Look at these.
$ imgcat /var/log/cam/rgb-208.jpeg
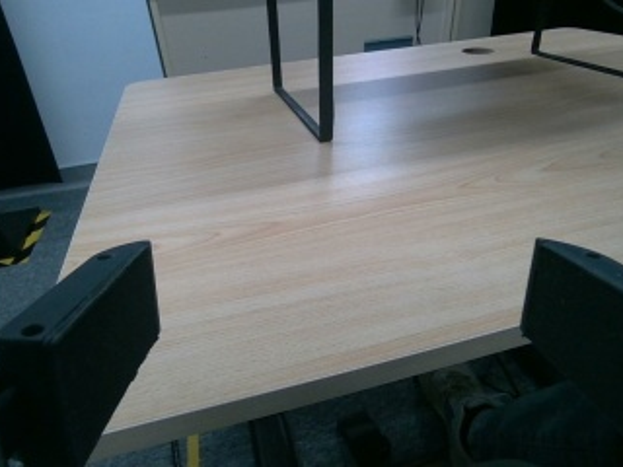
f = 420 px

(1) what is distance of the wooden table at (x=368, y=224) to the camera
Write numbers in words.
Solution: Thirty-five centimetres
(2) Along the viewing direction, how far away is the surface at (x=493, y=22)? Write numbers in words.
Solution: Two hundred seven centimetres
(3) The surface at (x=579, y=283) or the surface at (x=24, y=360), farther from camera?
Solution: The surface at (x=579, y=283)
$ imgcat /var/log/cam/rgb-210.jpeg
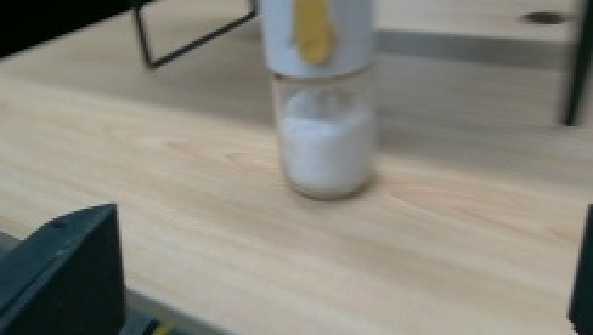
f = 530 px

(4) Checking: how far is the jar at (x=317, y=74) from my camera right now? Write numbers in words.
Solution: Thirty-one centimetres
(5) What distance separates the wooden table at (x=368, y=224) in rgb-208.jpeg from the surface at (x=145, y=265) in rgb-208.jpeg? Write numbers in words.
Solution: Twenty-seven centimetres
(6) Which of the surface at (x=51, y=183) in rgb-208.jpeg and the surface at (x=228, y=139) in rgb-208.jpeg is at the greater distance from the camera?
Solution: The surface at (x=51, y=183) in rgb-208.jpeg
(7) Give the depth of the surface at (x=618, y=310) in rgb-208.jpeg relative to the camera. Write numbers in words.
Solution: Eight centimetres
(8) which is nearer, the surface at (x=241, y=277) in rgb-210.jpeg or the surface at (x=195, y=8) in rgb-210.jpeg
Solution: The surface at (x=241, y=277) in rgb-210.jpeg
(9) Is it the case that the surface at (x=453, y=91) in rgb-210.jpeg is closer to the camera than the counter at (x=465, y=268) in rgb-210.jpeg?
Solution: No
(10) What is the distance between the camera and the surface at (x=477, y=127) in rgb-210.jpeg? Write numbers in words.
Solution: Forty-four centimetres
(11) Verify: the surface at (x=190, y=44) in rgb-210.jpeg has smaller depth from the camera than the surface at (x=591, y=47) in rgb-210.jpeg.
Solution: No
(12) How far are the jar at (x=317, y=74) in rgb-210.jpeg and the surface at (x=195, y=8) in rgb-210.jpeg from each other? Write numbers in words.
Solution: Sixty-five centimetres
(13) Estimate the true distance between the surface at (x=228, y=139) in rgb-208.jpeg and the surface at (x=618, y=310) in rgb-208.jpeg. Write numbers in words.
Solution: Forty-eight centimetres
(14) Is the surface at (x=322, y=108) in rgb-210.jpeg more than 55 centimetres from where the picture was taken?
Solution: No
